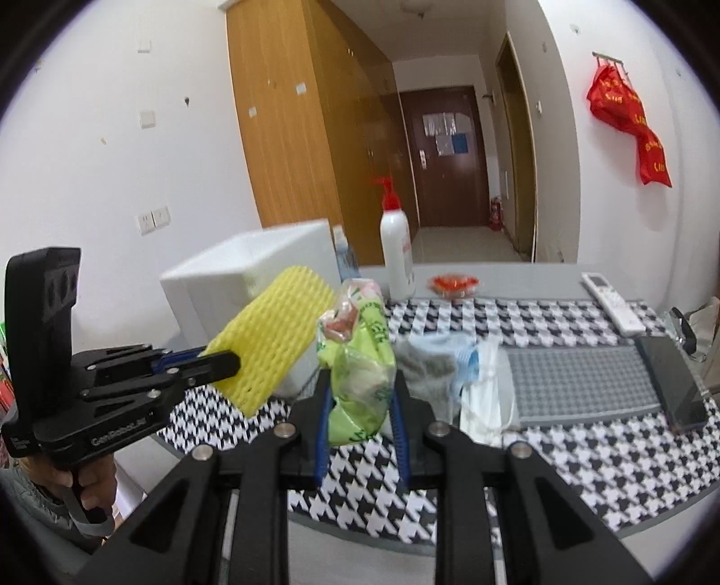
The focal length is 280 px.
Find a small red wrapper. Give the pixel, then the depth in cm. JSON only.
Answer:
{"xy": [452, 284], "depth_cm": 43.5}

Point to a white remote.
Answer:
(612, 303)

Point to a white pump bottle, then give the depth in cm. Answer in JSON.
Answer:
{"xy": [397, 251], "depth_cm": 41.7}

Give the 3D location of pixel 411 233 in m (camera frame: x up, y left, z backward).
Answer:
(0.903, -0.627, -3.293)

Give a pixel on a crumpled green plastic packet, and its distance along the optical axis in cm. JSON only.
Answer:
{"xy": [360, 360], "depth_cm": 9.8}

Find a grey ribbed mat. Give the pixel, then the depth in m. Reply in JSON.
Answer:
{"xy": [581, 383], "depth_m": 0.222}

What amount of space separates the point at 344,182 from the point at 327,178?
13.8cm

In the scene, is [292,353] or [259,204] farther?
[259,204]

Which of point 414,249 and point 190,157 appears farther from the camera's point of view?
point 414,249

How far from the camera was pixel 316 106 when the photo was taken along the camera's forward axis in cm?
119.9

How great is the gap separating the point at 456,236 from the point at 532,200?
120.0cm

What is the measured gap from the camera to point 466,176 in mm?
3269

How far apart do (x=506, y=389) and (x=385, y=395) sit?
182 mm

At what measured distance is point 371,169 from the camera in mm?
1950

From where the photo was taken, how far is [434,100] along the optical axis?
2.846 meters

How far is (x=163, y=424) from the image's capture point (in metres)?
0.104

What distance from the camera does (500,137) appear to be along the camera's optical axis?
247.7cm

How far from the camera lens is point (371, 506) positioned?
17.4 cm

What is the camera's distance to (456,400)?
0.213 metres

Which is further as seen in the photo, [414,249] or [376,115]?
[414,249]

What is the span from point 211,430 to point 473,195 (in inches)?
154.72

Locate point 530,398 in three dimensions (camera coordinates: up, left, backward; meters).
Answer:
(-0.094, -0.173, -0.231)
